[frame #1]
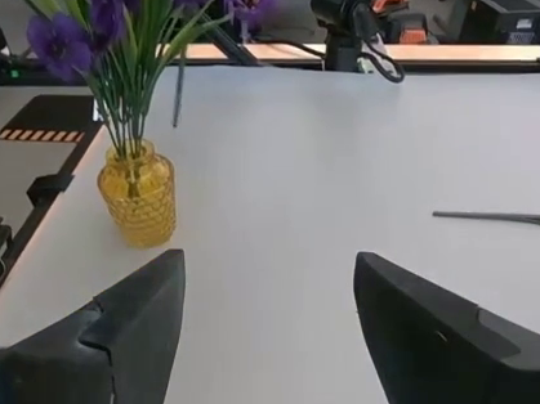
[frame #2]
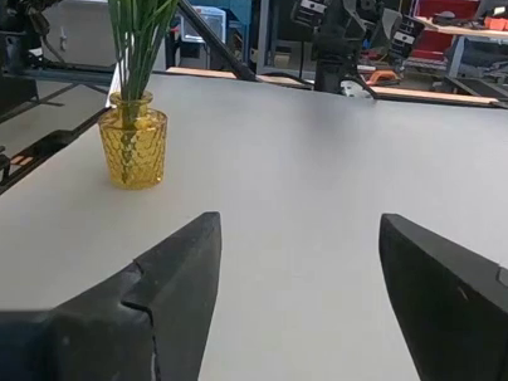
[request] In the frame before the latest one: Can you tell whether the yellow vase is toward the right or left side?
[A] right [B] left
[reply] [B] left
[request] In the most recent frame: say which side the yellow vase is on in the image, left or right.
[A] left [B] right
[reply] [A] left
